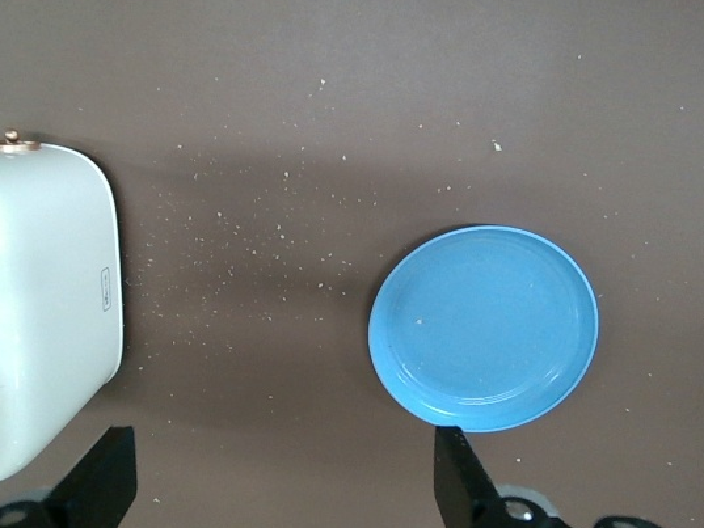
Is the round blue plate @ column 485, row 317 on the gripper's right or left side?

Right.

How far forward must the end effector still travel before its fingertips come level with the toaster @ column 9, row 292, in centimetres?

14.8 centimetres.

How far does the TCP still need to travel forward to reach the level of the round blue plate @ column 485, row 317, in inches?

11.5 inches.

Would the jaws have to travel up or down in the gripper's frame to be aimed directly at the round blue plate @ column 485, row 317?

Down.

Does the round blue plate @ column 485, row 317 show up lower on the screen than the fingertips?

No.

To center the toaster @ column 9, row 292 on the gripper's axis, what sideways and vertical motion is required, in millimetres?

181 millimetres left and 20 millimetres up.

